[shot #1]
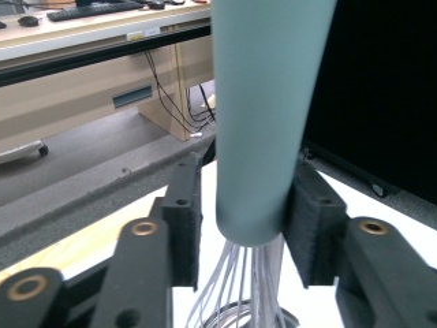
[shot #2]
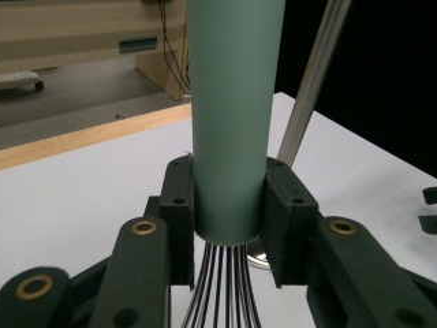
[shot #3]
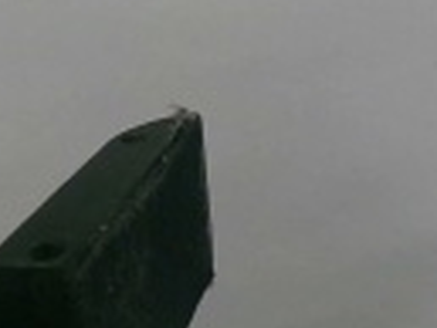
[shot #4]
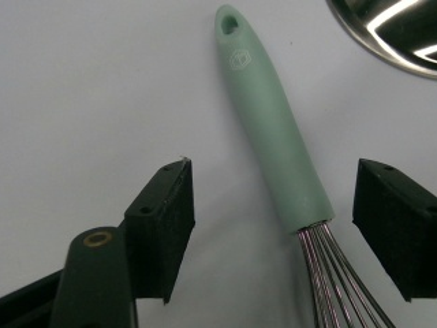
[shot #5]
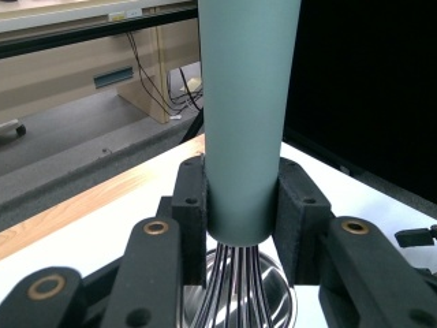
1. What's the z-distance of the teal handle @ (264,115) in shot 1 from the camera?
7.1 centimetres
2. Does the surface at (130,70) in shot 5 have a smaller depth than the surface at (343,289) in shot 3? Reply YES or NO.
NO
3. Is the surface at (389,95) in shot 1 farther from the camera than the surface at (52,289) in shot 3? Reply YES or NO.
YES
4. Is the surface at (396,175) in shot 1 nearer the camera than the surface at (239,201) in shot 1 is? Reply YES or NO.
NO
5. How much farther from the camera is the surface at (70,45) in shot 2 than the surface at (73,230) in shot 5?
81.6 centimetres
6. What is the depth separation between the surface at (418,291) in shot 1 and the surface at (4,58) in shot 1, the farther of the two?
93.0 centimetres
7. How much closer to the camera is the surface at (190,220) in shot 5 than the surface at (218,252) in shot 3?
7.6 centimetres
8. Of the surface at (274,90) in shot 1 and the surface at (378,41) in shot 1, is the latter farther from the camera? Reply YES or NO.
YES
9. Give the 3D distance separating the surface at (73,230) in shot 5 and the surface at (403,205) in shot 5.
52.6 centimetres
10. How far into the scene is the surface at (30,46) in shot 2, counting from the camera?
116.0 centimetres
